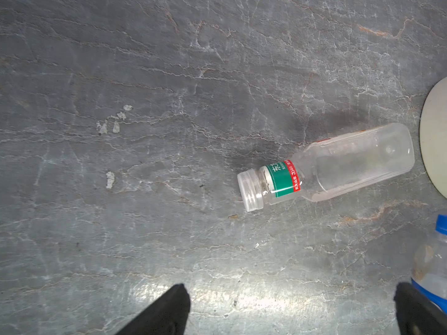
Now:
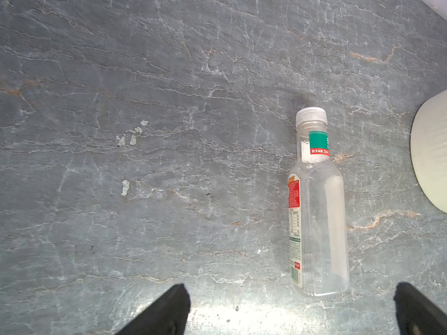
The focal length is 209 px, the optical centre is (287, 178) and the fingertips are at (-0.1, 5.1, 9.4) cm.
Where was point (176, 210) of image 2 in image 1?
[167, 203]
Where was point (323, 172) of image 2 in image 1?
[326, 160]
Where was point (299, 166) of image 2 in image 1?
[300, 154]
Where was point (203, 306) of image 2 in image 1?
[200, 302]
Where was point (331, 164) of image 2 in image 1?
[335, 152]
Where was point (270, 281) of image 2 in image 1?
[270, 276]
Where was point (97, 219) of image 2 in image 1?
[81, 215]
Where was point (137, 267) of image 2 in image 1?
[128, 264]
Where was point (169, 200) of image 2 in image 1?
[160, 193]
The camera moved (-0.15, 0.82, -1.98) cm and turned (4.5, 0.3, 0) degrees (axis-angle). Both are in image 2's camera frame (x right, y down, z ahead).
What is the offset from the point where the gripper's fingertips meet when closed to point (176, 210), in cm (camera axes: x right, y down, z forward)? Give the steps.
Match in image 1: (167, 203)
Lens distortion: small
Without the rotation = (167, 203) rotated by (-4.5, -0.3, 0) degrees = (164, 220)
Disparity in x = 164 − 176 = -12 px
Pixels from centre = 164 − 287 = -123 px
Depth = (focal length × move right − pixels from centre × move ahead) ÷ disparity = (209 × (-0.15) − (-123) × (-1.98)) ÷ (-12) = (-31.35 − 243.54) ÷ (-12) = -274.89 ÷ (-12) = 22.9 cm
Right of the camera ≈ -12.3 cm
Down from the camera ≈ 3.2 cm
From the fingertips = (right, down, depth) − fingertips = (-12.3, 3.2, 22.9) − (-0.1, 5.1, 9.4) = (-12.2, -1.9, 13.5) cm
Between the fingers? no
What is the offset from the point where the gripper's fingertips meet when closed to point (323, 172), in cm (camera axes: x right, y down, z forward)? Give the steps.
Match in image 1: (326, 160)
Lens distortion: small
Without the rotation = (326, 160) rotated by (-4.5, -0.3, 0) degrees = (325, 176)
Disparity in y = 176 − 172 = 4 px, too small to triangulate
Estimated depth ≈ 24.1 cm
Right of the camera = (x − centre x) × depth ÷ focal length = (323 − 287) × 24.1 ÷ 209 = 4.2 cm
Down from the camera = (y − centre y) × depth ÷ focal length = (172 − 178) × 24.1 ÷ 209 = -0.7 cm
From the fingertips = (right, down, depth) − fingertips = (4.2, -0.7, 24.1) − (-0.1, 5.1, 9.4) = (4.3, -5.8, 14.7) cm
Between the fingers? no
